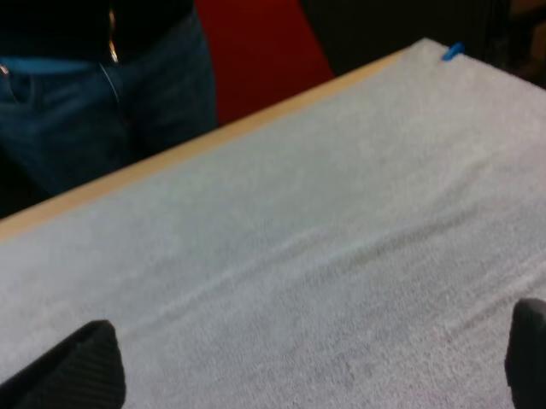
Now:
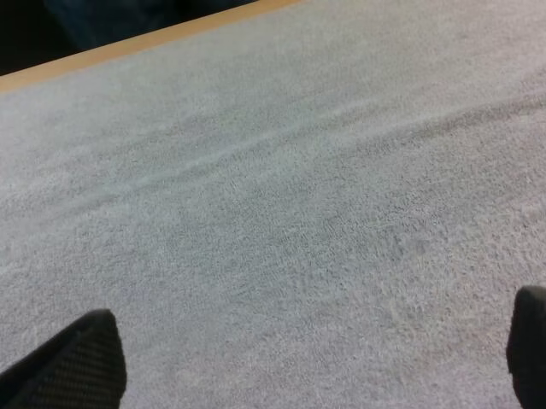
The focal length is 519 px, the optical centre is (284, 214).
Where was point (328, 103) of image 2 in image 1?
[277, 236]
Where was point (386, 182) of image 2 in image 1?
[334, 310]
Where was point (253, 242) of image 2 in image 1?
[227, 382]
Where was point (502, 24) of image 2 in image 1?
[414, 146]
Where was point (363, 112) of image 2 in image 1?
[308, 242]
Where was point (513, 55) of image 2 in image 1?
[425, 177]
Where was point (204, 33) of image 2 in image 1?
[161, 173]
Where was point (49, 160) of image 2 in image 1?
[34, 318]
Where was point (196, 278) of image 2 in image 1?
out of view
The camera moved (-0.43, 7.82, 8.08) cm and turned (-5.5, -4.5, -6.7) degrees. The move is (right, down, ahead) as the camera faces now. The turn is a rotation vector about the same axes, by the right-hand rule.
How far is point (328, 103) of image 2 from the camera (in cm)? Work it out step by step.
In image 1: (277, 236)
Lens distortion: small
With the camera's turn undone = (277, 236) rotated by (5.5, 4.5, 6.7) degrees = (318, 188)
Parallax in y = 188 - 103 = 85 px
Pixels from centre = 188 - 214 = -26 px
Depth = (focal length * move down - pixels from centre * move ahead) / parallax = (519 * 7.82 - (-26) * 8.08) / 85 = (4058.58 - (-210.08)) / 85 = 4268.66 / 85 = 50.2 cm
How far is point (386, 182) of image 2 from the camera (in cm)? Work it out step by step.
In image 1: (334, 310)
Lens distortion: small
With the camera's turn undone = (334, 310) rotated by (5.5, 4.5, 6.7) degrees = (366, 268)
Parallax in y = 268 - 182 = 86 px
Pixels from centre = 268 - 214 = 54 px
Depth = (focal length * move down - pixels from centre * move ahead) / parallax = (519 * 7.82 - 54 * 8.08) / 86 = (4058.58 - 436.32) / 86 = 3622.26 / 86 = 42.1 cm
